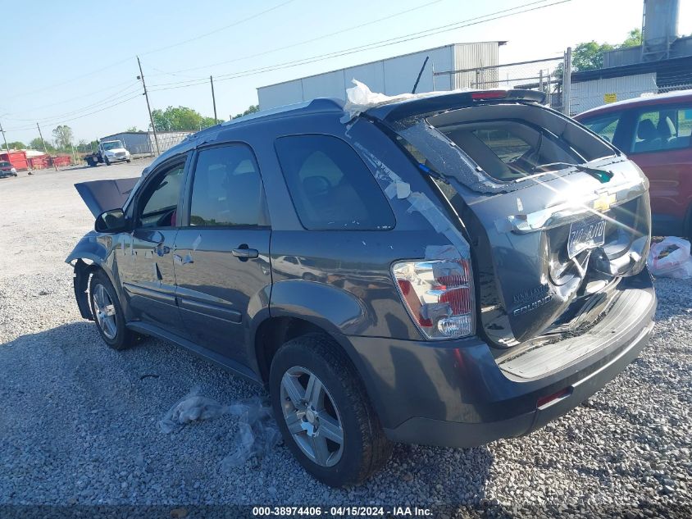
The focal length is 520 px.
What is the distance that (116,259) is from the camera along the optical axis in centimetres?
448

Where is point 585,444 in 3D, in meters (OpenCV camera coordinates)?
(1.32, 1.02, 2.86)

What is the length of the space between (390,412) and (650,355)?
8.20 feet

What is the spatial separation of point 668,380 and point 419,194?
2438mm

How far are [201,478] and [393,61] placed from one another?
1069 inches

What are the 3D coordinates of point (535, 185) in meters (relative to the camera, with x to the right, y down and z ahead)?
(0.89, -0.35, 2.43)

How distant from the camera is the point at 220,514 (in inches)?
103

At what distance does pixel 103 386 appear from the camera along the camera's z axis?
4.17 metres

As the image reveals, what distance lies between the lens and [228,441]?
322 centimetres

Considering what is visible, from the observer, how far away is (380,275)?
2.21m

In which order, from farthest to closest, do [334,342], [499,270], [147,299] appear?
[147,299] > [334,342] > [499,270]

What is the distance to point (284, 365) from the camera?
276 cm

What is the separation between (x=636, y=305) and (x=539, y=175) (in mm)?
968

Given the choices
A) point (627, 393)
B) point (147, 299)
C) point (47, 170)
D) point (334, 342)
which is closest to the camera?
point (334, 342)

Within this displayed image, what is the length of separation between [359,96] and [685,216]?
4665 millimetres

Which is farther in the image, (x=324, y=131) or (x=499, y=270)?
(x=324, y=131)

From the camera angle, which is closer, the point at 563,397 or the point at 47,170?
the point at 563,397

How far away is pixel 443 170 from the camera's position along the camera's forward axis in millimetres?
2271

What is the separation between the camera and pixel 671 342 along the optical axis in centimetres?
396

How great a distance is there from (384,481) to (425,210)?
4.88 feet

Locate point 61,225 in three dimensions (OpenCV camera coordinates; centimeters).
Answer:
(-748, -91, 1370)

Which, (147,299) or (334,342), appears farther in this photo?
(147,299)

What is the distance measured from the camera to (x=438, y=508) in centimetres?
251
